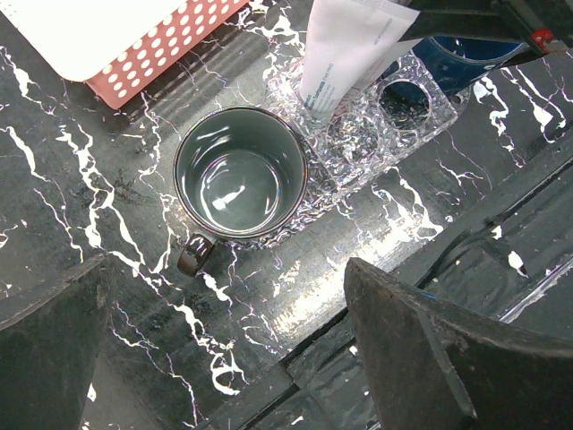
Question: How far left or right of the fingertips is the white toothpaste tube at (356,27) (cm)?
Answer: 6.5 centimeters to the right, more or less.

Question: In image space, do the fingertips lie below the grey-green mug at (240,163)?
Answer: Yes.

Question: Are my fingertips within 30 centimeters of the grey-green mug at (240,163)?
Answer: Yes

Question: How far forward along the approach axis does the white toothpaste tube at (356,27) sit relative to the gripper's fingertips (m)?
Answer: That'd be 0.118 meters.

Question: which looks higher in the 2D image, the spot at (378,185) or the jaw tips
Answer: The spot at (378,185) is higher in the 2D image.

